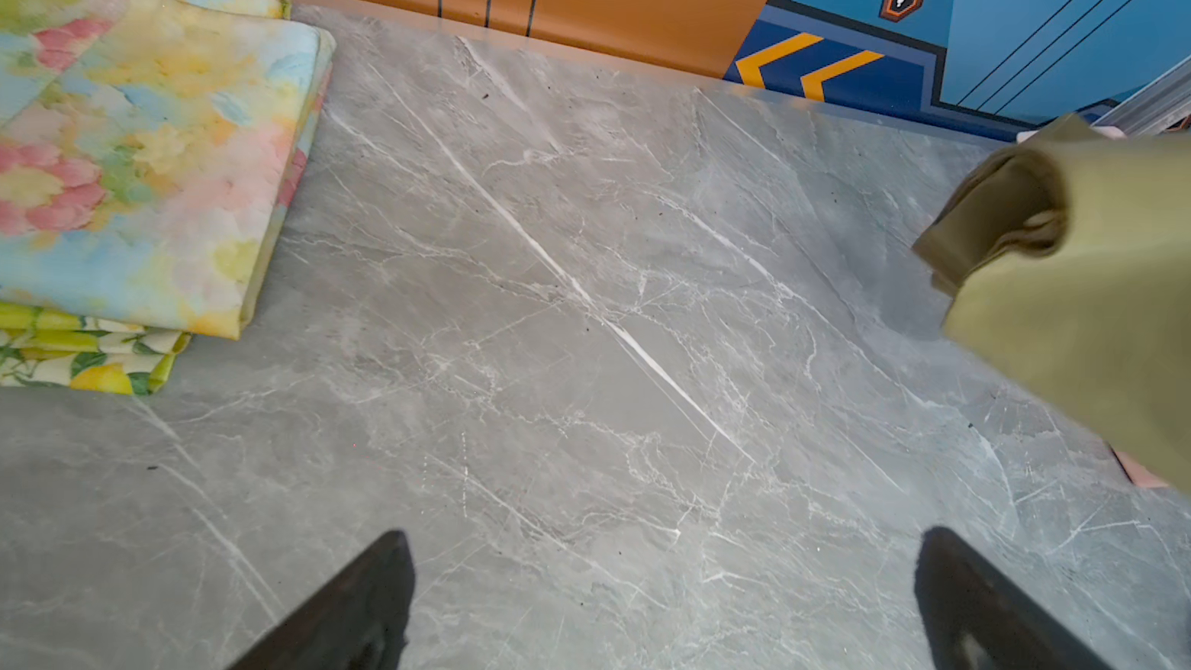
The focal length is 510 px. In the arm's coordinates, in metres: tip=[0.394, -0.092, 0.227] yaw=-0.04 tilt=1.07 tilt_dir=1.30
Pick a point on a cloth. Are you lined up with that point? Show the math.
Cloth: pixel (140, 85)
Where the gripper would land if it went straight down: (512, 586)
Gap right in the image: about -0.221 m
Gap up in the image: about 0.200 m
Image right, in the arm's axes = (cos(yaw), sin(yaw)) = (cos(-0.04), sin(-0.04)) = (0.999, -0.040)
Image up, in the arm's axes = (-sin(yaw), cos(yaw)) = (0.040, 0.999)
Move = gap right * image right + gap up * image up = -0.221 * (0.999, -0.040) + 0.200 * (0.040, 0.999) = (-0.213, 0.209) m
New position = tip + move = (0.394, -0.092) + (-0.213, 0.209) = (0.181, 0.117) m
Distance to move = sqrt((-0.213)^2 + 0.209^2) = 0.298 m
Lined up (within 0.02 m)? 0.298 >= 0.02, so no
